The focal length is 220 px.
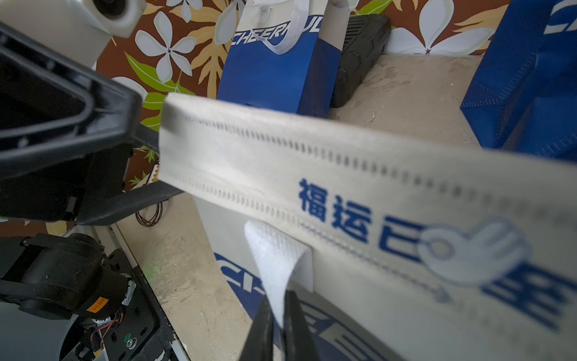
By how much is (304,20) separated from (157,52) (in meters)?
0.403

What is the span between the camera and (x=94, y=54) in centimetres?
12.8

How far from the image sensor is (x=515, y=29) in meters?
0.280

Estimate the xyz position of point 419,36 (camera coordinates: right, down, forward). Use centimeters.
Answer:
(31.5, -32.5, 55.0)

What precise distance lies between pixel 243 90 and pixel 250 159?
35.1 centimetres

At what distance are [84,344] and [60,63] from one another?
1.421ft

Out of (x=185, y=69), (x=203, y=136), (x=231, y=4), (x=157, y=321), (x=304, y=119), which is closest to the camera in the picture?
(x=304, y=119)

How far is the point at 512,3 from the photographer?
26.8 centimetres

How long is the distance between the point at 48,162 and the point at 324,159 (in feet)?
0.285

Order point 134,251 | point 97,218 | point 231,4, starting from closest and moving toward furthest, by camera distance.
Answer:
point 97,218 → point 134,251 → point 231,4

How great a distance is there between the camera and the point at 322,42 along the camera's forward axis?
385mm

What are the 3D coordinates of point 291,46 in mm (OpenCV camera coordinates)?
(4, -203, 359)

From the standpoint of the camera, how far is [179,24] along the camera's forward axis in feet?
1.811

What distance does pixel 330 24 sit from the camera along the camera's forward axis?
16.47 inches

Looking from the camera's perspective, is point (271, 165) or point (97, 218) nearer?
point (271, 165)

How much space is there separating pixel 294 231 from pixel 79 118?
7.9 centimetres

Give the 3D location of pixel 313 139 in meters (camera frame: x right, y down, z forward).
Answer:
(0.007, -0.011, 0.064)

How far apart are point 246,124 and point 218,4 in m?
0.721

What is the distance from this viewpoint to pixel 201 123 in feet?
0.273

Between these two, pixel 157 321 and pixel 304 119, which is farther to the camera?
pixel 157 321

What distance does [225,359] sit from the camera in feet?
0.880

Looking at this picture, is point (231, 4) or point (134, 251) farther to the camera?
point (231, 4)

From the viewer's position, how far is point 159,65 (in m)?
0.545
